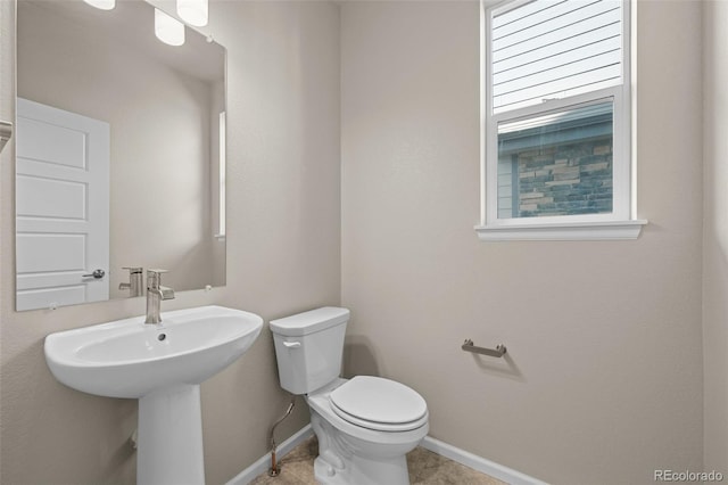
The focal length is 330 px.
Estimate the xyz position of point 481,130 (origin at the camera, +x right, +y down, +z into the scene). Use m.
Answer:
(0.59, -0.57, 1.68)

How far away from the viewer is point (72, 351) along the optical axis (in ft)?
3.09

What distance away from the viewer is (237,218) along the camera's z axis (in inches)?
61.8

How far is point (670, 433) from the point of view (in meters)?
1.28

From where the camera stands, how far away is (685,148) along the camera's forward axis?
124 centimetres

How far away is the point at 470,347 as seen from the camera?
5.49 ft

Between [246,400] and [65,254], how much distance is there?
98 cm

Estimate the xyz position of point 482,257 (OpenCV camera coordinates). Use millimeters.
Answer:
(600, 78, 1685)

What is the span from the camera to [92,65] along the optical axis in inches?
44.5

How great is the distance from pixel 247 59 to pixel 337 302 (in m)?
1.45

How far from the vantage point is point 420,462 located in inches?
69.2

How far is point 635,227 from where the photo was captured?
130cm

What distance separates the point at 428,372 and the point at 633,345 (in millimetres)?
949

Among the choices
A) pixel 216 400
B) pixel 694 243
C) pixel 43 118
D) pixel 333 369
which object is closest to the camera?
pixel 43 118

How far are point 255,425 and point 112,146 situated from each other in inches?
54.2

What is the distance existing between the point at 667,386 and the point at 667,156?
88cm

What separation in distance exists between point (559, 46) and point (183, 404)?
7.03 ft

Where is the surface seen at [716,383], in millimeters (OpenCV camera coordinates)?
(1179, 470, 1117)

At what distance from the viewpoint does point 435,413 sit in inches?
72.8

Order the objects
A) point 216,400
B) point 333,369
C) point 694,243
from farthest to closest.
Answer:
1. point 333,369
2. point 216,400
3. point 694,243

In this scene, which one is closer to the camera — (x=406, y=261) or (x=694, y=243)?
(x=694, y=243)

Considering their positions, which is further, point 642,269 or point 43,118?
point 642,269

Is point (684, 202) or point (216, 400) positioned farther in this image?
point (216, 400)
